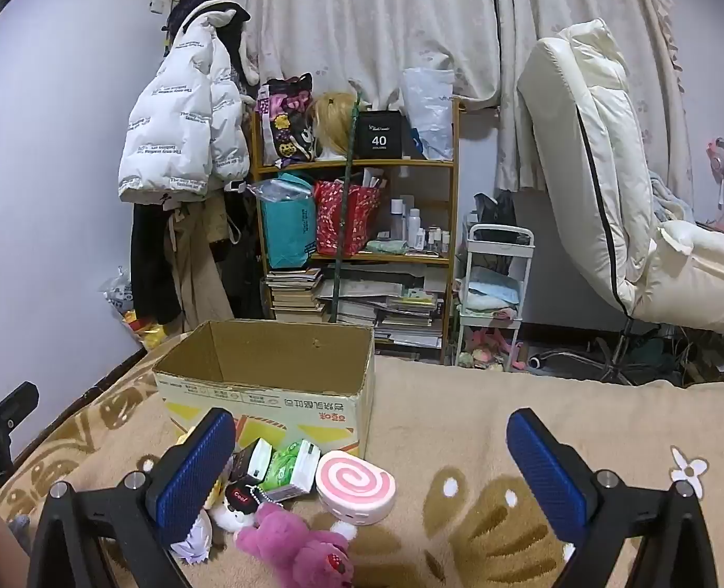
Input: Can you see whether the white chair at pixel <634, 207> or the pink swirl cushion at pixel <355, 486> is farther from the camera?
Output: The white chair is the more distant one.
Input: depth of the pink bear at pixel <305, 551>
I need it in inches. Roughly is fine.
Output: Looks like 8 inches.
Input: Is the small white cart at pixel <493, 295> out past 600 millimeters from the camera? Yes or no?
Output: yes
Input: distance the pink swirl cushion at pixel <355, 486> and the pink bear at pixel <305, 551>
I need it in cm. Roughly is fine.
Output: Just about 8 centimeters.
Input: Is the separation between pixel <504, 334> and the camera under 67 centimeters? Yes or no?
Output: no
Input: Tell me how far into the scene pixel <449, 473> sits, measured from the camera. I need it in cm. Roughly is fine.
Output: Around 31 centimeters.
